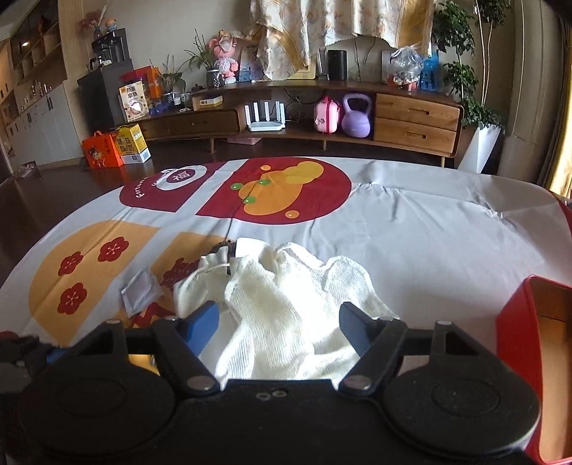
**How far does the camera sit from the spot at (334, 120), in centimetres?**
145.4

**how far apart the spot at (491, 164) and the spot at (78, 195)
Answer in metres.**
3.104

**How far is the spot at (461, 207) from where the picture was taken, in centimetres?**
35.8

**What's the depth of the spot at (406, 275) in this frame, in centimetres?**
27.4

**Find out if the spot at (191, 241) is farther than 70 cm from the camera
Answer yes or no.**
no

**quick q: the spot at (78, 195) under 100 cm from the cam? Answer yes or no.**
no

